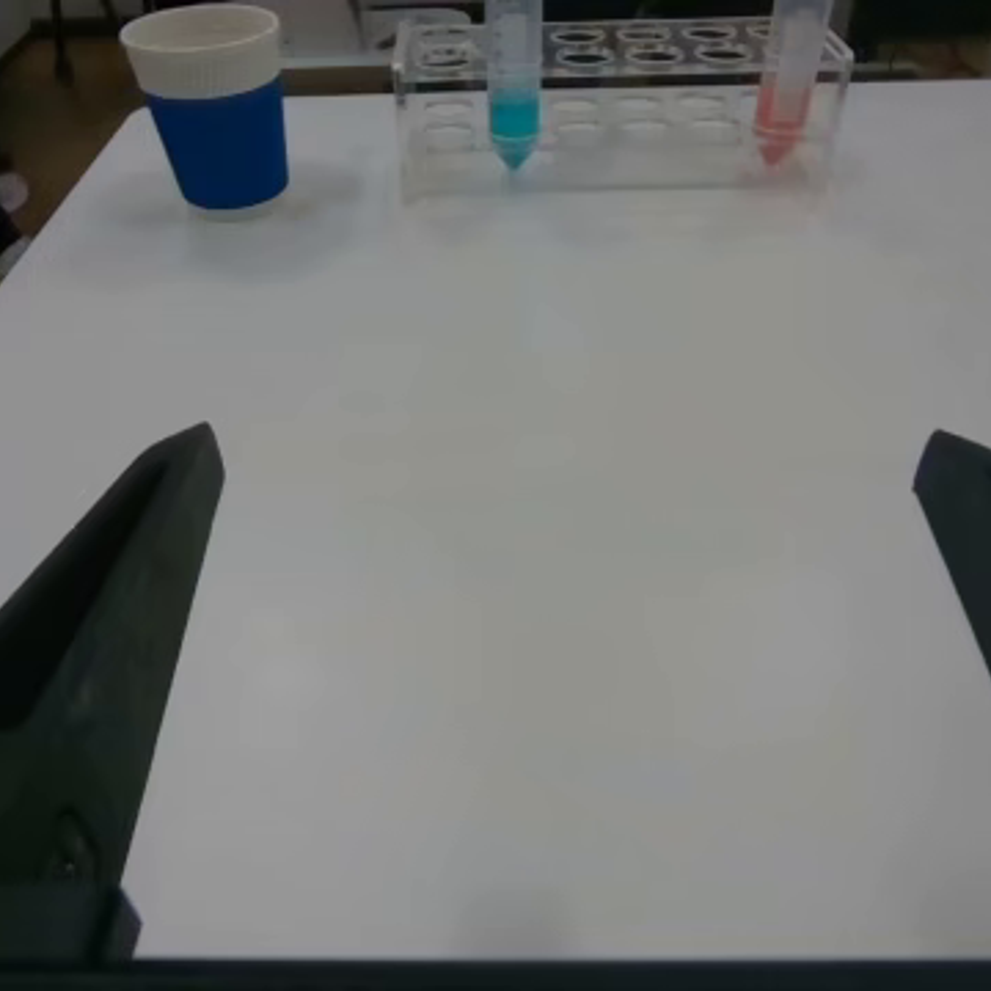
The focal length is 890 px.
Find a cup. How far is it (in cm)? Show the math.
Pixel: (205, 50)
Edge pixels: (151, 114), (283, 106)
Span in the image = sqrt((283 - 151)^2 + (114 - 106)^2) = 132 px
True span ≈ 6.5 cm
Depth = focal length * true span / span in the image = 890 * 6.5 / 132 = 43.8 cm
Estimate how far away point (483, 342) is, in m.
0.395
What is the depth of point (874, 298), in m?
0.417
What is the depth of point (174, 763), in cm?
24.9
